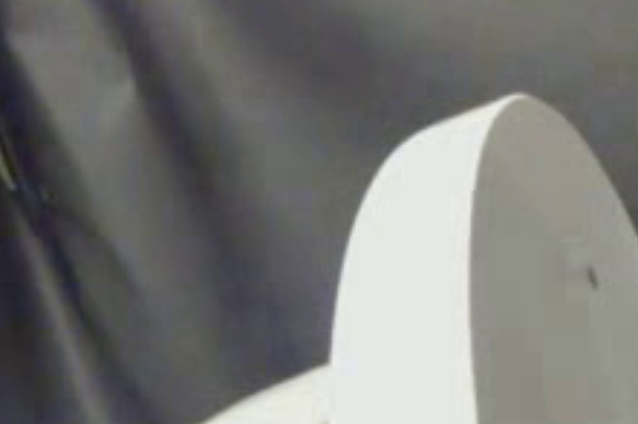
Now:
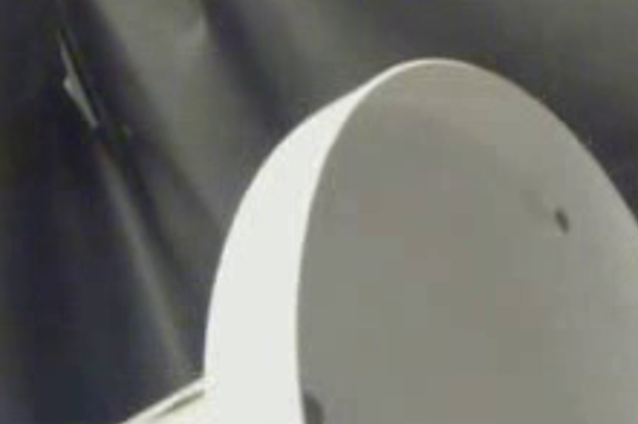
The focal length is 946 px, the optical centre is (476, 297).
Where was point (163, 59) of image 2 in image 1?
[86, 119]
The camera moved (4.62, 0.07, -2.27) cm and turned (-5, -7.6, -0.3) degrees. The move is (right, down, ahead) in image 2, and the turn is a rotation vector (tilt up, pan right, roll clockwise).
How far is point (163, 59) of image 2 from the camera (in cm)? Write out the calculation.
Same point in image 1: (86, 119)
Lens distortion: too large to triangulate
Depth ≈ 73.6 cm
